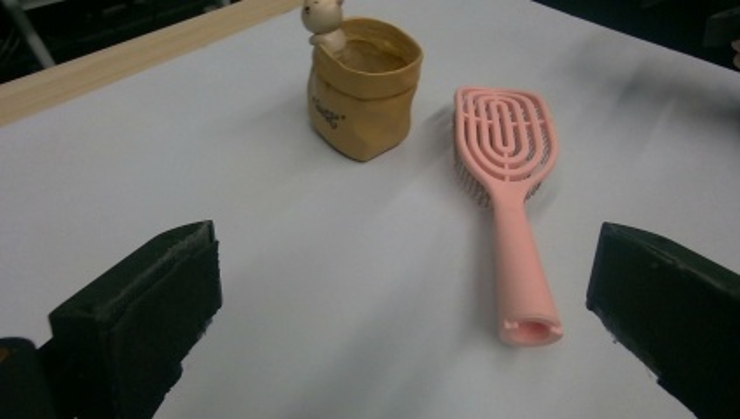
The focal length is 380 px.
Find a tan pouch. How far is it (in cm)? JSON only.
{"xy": [363, 82], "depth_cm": 24.0}
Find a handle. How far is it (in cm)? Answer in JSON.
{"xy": [531, 327], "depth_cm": 19.9}
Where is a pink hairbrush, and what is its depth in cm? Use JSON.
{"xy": [505, 131], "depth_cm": 28.5}
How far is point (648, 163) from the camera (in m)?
0.329
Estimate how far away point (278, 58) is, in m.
0.379
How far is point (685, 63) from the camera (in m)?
0.443
